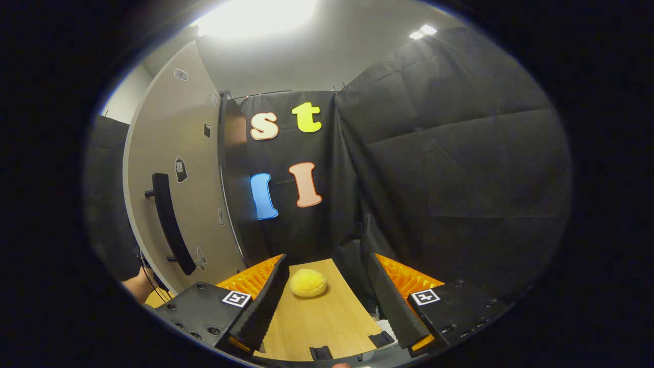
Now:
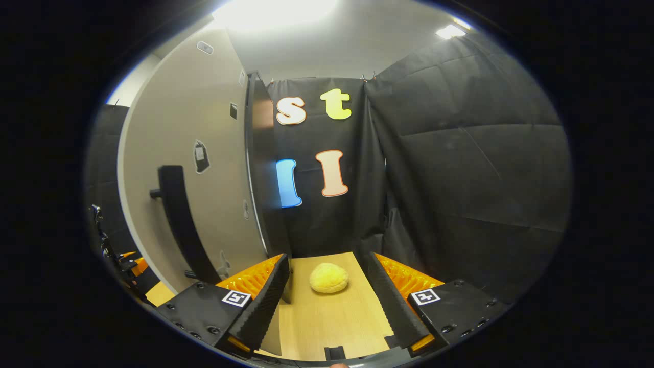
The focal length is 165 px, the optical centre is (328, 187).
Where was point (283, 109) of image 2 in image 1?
[256, 125]
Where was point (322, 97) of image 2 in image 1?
[293, 111]
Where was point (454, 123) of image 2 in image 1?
[417, 126]
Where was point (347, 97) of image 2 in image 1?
[317, 110]
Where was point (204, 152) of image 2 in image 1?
[183, 166]
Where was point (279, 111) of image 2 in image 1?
[253, 127]
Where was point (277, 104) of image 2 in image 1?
[251, 120]
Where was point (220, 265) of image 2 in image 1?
[197, 259]
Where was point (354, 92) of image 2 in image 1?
[325, 105]
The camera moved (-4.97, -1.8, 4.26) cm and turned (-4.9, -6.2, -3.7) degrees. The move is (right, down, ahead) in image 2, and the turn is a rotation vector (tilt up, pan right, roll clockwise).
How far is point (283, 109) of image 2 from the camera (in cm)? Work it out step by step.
In image 1: (256, 125)
Lens distortion: too large to triangulate
Depth by eye ~ 88.9 cm
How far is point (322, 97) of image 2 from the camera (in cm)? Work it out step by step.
In image 1: (293, 111)
Lens distortion: too large to triangulate
Depth by eye ~ 94.4 cm
